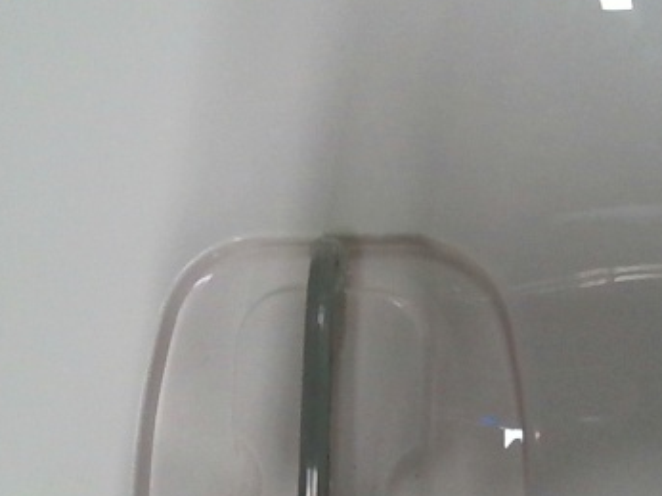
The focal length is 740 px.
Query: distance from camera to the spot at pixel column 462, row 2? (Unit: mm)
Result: 220 millimeters.
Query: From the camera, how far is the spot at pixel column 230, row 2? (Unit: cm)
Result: 23.3 centimeters.
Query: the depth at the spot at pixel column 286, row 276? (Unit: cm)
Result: 22.4 centimeters.
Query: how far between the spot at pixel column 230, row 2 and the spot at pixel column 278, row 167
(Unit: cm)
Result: 5.3 centimeters.
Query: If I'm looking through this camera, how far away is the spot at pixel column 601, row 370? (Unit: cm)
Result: 19.8 centimeters.
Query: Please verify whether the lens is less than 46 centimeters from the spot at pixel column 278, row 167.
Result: Yes.
